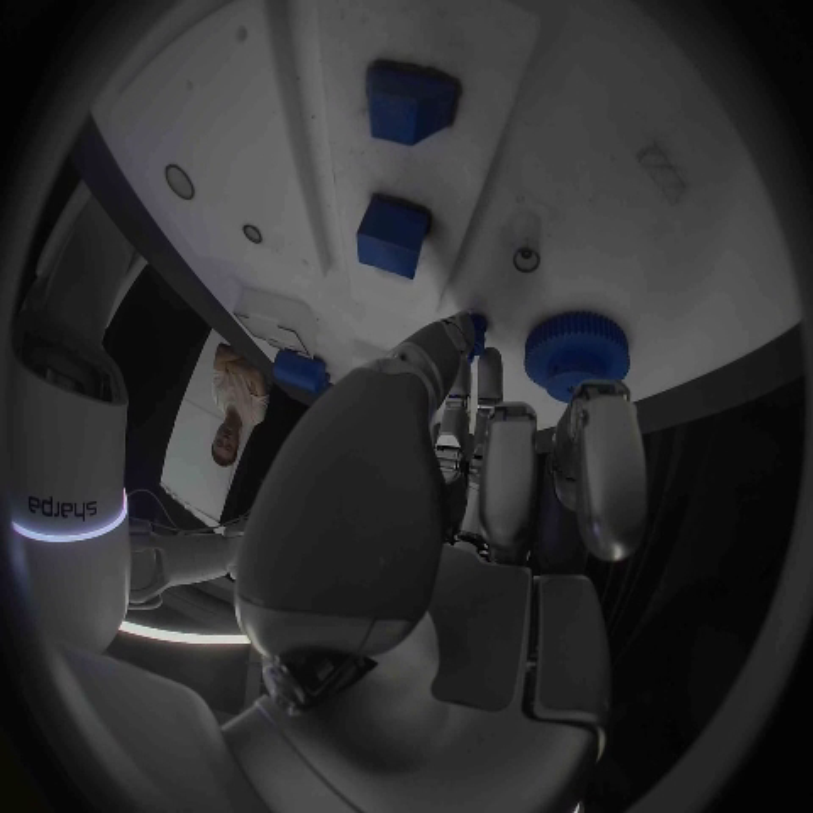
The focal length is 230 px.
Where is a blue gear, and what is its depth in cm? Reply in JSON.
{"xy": [566, 351], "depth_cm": 9.6}
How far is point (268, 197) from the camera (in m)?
0.073
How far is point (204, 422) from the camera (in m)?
1.120
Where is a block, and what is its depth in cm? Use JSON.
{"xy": [390, 236], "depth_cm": 6.8}
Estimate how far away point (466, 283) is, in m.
0.102
